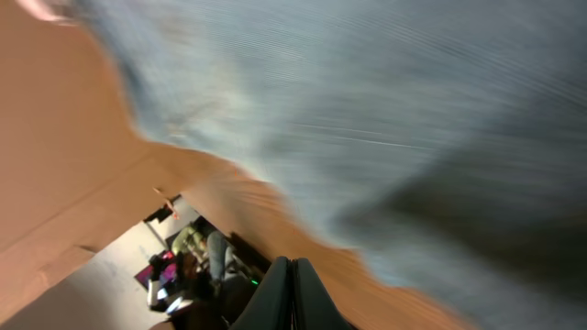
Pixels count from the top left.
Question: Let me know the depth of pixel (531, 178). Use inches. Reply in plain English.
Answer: The distance between the lens and pixel (531, 178) is 3.6 in.

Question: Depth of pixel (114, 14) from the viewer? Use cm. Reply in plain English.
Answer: From the lens, pixel (114, 14) is about 24.2 cm away.

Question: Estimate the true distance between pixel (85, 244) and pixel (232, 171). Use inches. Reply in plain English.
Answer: distance from pixel (85, 244) to pixel (232, 171) is roughly 28.0 in

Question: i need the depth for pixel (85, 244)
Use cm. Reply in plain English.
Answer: Pixel (85, 244) lies at roughly 80.1 cm from the camera.

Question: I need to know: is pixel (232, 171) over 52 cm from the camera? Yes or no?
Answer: no

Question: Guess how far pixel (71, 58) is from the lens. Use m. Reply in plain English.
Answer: From the lens, pixel (71, 58) is about 0.715 m away.

